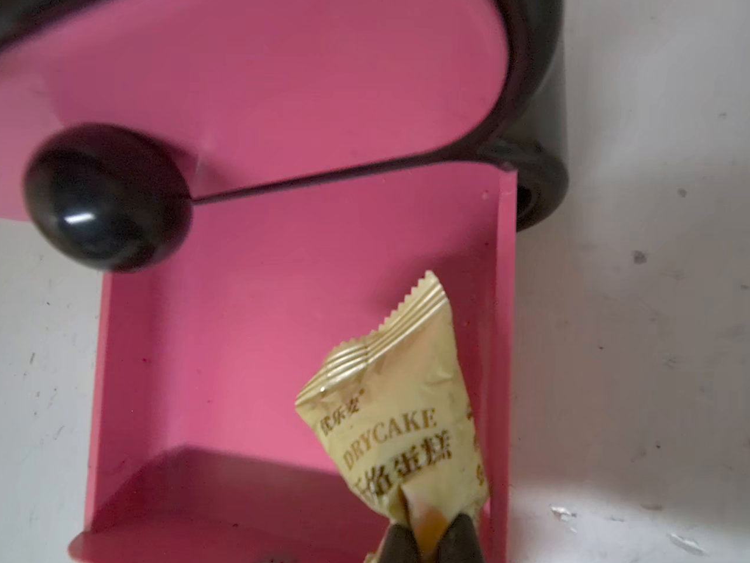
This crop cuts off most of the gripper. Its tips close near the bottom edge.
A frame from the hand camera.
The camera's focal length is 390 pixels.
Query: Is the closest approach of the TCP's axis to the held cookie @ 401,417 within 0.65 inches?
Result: no
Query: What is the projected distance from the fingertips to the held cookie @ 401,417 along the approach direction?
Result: 0.01 metres
